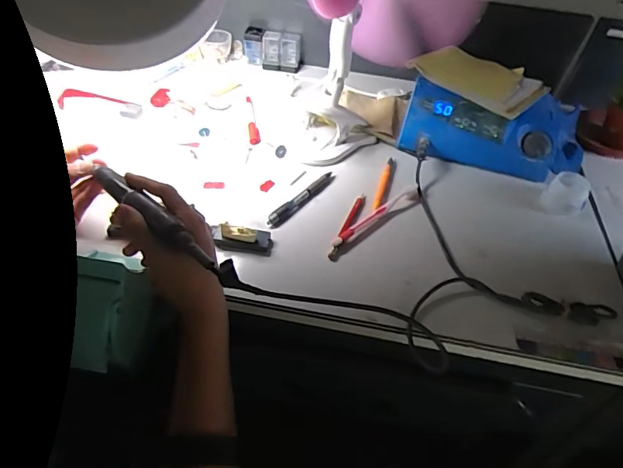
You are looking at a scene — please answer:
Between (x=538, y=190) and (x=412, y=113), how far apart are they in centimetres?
21.0

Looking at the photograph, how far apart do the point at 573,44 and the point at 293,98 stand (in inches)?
18.87

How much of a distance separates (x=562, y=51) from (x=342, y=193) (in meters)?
0.494

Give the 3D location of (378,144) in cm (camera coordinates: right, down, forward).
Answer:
(10.4, -13.9, 72.3)

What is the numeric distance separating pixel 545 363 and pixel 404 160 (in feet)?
1.153

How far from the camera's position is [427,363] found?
54.5cm

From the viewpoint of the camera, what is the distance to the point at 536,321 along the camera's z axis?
49.5cm

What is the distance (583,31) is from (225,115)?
604 millimetres

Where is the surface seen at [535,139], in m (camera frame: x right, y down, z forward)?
(0.320, -0.135, 0.665)

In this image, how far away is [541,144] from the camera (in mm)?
665

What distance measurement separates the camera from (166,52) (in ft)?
1.557

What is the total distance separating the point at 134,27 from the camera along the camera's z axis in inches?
17.79

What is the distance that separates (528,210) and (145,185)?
19.43 inches

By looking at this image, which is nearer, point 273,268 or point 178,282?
point 178,282

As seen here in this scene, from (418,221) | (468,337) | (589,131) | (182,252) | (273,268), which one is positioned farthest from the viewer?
(589,131)

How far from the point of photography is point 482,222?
2.018ft

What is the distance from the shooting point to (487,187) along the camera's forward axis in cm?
67.1

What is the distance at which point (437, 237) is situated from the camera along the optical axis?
587 millimetres

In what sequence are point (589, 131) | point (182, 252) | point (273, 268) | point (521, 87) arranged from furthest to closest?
point (589, 131)
point (521, 87)
point (273, 268)
point (182, 252)

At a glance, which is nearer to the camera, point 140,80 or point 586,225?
point 586,225

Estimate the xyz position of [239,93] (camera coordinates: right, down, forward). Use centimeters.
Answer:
(-12.8, -25.1, 82.9)

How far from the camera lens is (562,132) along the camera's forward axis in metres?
0.694

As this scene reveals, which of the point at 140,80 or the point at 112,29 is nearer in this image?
the point at 112,29
